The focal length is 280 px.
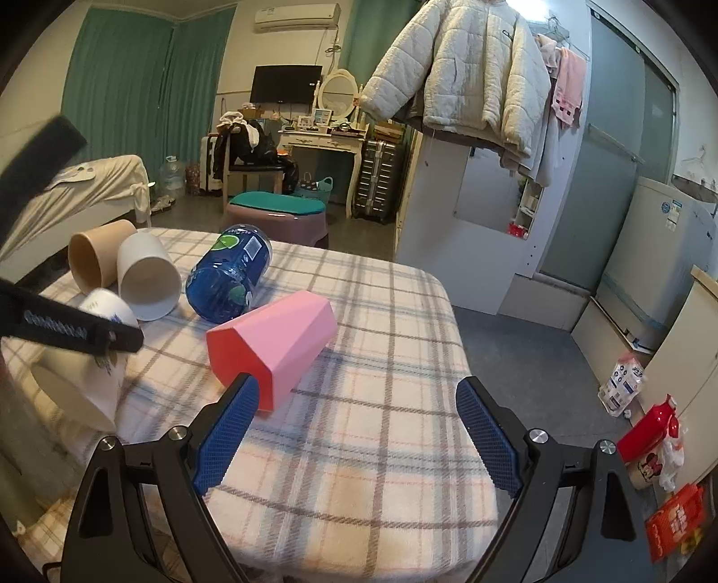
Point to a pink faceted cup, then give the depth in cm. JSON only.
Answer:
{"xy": [278, 341], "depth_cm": 16.9}

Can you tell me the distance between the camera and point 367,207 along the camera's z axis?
2295mm

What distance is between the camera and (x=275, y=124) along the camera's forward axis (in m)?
2.28

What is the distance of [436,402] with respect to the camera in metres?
0.21

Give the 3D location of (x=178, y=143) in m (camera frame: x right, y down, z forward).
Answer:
(-2.316, -2.026, 2.560)

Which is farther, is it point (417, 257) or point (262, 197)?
point (417, 257)

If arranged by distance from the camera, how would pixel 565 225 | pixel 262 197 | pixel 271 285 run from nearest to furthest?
pixel 271 285 → pixel 262 197 → pixel 565 225

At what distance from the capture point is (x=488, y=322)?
130.0cm

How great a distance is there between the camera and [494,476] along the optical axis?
68 mm

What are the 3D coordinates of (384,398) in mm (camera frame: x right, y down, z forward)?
(21, 78, 212)

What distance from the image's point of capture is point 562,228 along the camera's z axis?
1.11 metres

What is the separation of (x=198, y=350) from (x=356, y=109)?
104.53 inches

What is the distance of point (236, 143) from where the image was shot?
4.910 feet

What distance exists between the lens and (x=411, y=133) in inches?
82.96

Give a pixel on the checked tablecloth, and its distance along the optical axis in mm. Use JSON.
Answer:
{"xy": [359, 449], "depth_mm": 170}

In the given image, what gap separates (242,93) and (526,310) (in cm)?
330.4

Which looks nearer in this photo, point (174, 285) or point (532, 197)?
point (174, 285)

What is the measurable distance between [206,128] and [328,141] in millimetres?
1755

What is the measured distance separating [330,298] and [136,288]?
223 mm
